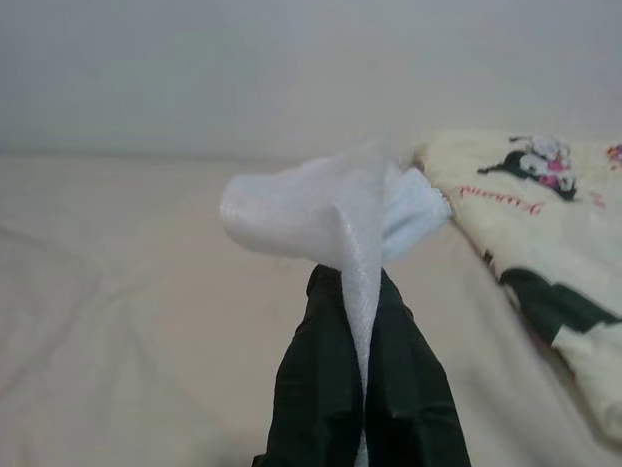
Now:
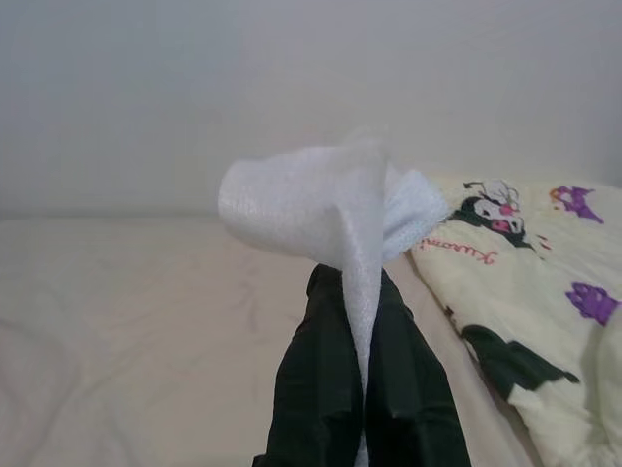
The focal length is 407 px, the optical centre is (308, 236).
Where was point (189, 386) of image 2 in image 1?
[207, 309]
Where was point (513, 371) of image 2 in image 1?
[558, 314]
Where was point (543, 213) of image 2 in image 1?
[598, 172]
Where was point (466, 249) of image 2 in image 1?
[509, 199]
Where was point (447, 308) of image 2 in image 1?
[486, 253]
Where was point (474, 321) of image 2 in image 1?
[516, 264]
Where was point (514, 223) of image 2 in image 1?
[564, 179]
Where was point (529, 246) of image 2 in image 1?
[580, 201]
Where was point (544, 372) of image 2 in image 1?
[594, 314]
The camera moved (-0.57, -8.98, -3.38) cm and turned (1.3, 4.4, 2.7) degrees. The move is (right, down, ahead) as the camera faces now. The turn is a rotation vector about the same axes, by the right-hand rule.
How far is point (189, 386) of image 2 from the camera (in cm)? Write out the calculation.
Same point in image 1: (207, 309)
Lens distortion: small
Corrected for the turn = (207, 309) rotated by (-1.3, -4.4, -2.7) degrees = (176, 326)
Parallax in y = 326 - 386 = -60 px
Pixels from centre = 326 - 236 = 90 px
Depth = (focal length · move down - pixels from centre · move ahead) / parallax = (407 · (-8.98) - 90 · (-3.38)) / (-60) = (-3654.86 - (-304.2)) / (-60) = -3350.66 / (-60) = 55.8 cm
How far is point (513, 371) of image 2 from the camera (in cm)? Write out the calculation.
Same point in image 1: (558, 314)
Lens distortion: small
Corrected for the turn = (558, 314) rotated by (-1.3, -4.4, -2.7) degrees = (521, 309)
Parallax in y = 309 - 371 = -62 px
Pixels from centre = 309 - 236 = 73 px
Depth = (focal length · move down - pixels from centre · move ahead) / parallax = (407 · (-8.98) - 73 · (-3.38)) / (-62) = (-3654.86 - (-246.74)) / (-62) = -3408.12 / (-62) = 55.0 cm
